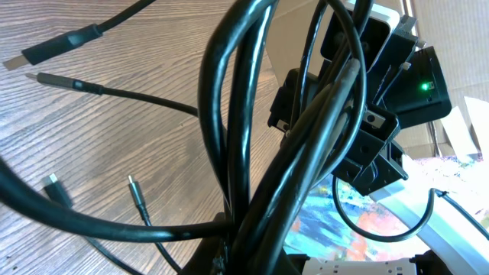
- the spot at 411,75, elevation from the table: 40 centimetres
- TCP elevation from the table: 33 centimetres
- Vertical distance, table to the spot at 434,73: 41 centimetres
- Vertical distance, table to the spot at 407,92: 39 centimetres
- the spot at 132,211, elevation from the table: 0 centimetres
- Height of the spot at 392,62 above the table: 39 centimetres
